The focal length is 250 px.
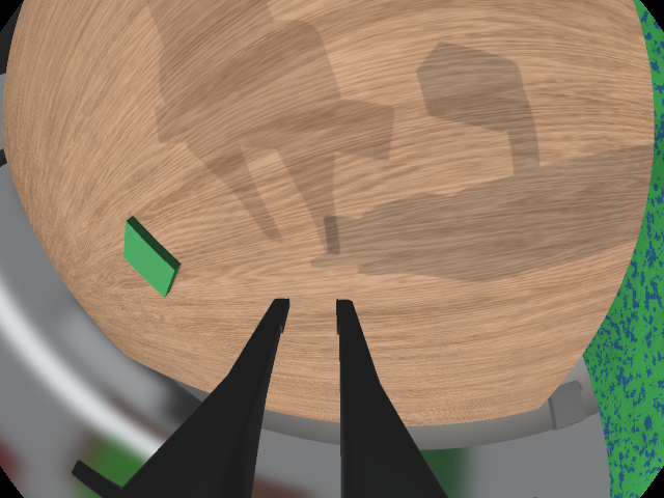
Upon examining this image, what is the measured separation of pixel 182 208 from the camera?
0.473 feet

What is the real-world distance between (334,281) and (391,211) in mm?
58

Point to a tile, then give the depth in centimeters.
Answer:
(149,257), 17.5 centimeters

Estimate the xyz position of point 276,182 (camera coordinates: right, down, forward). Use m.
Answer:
(-0.028, -0.034, 0.119)

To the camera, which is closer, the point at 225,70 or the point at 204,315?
the point at 225,70

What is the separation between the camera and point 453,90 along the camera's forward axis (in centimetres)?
7.6

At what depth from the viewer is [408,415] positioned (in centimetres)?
26.4

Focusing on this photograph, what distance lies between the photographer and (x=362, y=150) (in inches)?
3.97

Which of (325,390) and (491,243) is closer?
(491,243)

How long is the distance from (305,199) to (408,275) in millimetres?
70

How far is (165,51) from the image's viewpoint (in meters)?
0.083

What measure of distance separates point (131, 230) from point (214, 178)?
0.113m

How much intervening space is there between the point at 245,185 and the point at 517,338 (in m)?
0.217

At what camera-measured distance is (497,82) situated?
68 mm

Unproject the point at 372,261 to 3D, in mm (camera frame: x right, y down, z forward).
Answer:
(22, 7, 134)

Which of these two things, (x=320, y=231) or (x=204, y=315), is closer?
(x=320, y=231)

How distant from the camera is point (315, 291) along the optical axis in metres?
0.158

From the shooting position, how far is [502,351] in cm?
15.5
